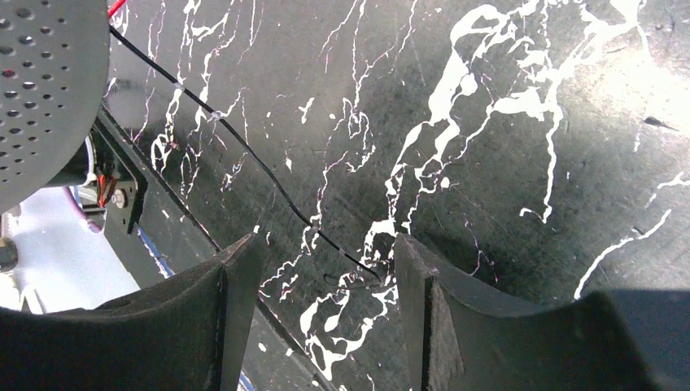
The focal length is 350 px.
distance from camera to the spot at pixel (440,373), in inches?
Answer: 3 in.
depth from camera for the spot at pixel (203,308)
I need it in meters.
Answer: 0.08 m.
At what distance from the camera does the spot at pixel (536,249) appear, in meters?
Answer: 0.14 m.
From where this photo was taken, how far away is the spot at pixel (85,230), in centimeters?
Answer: 44 cm.
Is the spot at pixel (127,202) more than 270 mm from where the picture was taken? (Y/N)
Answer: Y.
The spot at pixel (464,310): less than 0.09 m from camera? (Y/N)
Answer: Y.
